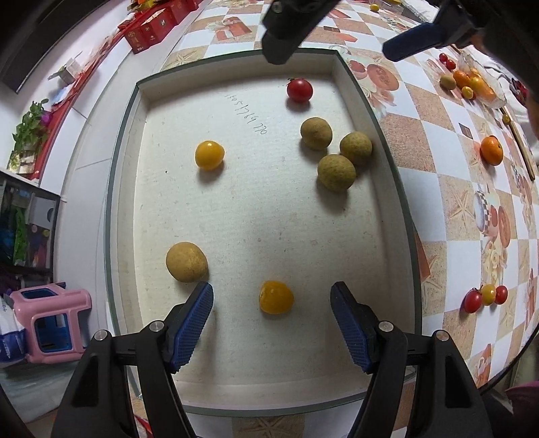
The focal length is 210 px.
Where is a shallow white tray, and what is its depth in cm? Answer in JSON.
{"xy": [340, 66], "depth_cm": 14.5}
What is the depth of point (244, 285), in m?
0.139
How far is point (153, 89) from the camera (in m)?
0.156
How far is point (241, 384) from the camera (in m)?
0.128
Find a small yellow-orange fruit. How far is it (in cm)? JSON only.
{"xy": [275, 297], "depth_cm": 12.3}
